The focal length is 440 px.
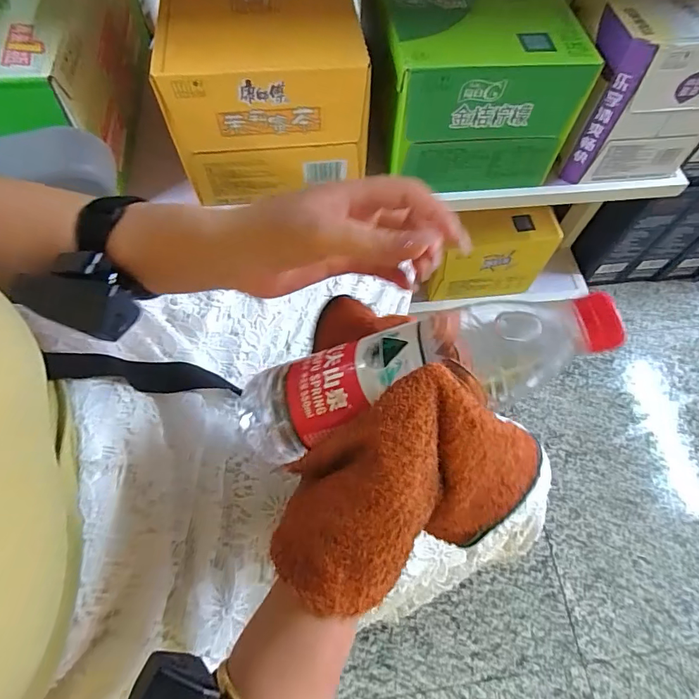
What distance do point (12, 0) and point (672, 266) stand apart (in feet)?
4.379

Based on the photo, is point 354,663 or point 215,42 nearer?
point 215,42

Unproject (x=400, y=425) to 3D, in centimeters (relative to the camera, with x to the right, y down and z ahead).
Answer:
(2.5, 3.6, 22.3)

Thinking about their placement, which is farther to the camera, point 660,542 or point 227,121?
point 660,542

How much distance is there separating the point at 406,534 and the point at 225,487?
0.708 feet

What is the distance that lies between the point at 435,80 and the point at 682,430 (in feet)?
3.072

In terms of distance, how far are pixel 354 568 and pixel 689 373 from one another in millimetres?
1124

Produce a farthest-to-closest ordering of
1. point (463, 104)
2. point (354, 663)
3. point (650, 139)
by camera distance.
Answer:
point (354, 663), point (650, 139), point (463, 104)

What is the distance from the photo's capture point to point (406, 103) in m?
0.525

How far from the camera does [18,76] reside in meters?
0.447

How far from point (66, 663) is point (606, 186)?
0.847 meters

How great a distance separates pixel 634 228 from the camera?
895 millimetres

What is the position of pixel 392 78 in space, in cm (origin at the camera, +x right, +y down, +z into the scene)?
(6.3, -40.0, 61.0)

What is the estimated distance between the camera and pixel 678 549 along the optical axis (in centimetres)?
87.8

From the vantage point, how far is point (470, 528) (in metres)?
0.295

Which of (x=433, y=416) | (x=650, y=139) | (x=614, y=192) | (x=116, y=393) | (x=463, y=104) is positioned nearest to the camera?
(x=433, y=416)

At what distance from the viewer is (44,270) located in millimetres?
280

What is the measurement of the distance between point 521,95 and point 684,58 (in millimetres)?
196

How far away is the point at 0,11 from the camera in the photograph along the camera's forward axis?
0.493m

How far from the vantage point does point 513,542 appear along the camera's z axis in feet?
1.516

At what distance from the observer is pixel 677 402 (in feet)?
3.277

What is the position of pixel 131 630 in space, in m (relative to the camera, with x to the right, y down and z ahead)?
(-0.155, 0.197, 0.349)

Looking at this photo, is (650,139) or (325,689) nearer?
(325,689)
